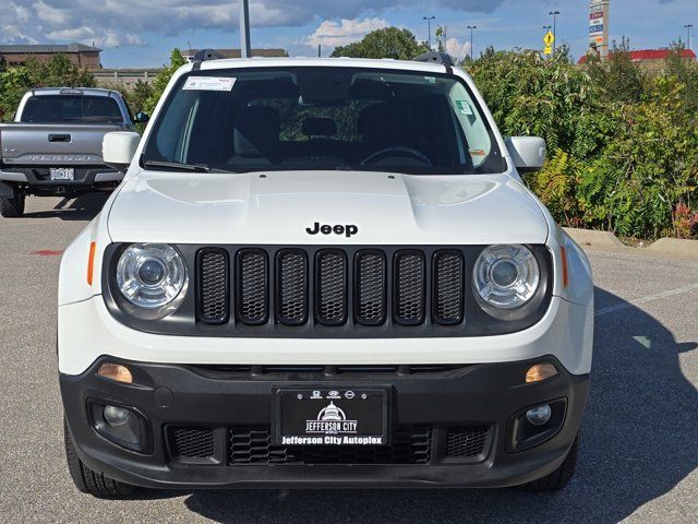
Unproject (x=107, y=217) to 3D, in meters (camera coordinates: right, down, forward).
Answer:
(-0.89, -0.16, 3.52)

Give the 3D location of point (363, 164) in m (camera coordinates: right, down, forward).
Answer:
(0.07, -0.46, 4.52)

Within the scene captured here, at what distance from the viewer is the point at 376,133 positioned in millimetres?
4801

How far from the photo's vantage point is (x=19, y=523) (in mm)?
3664

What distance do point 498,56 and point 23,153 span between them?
260 inches

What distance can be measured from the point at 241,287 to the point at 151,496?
118 cm

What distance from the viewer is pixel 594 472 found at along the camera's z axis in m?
4.23

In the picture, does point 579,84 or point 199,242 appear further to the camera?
point 579,84

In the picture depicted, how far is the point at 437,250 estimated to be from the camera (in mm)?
3299

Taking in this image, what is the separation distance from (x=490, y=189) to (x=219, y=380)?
1.48m

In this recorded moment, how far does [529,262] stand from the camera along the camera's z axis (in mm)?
3395

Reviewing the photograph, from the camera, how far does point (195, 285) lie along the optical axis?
3252mm

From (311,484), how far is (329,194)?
106cm

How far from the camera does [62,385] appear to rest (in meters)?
3.37

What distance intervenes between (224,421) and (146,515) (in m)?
0.83

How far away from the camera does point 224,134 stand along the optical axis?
4723 millimetres

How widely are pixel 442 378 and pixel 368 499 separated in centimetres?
96

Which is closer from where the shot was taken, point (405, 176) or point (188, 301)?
point (188, 301)

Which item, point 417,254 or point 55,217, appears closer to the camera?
point 417,254

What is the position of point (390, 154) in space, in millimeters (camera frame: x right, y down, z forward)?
(203, -520, 4641)

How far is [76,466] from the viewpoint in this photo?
372cm

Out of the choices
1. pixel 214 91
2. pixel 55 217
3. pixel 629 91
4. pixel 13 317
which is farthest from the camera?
pixel 629 91

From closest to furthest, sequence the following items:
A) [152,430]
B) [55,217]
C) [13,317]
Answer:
[152,430]
[13,317]
[55,217]
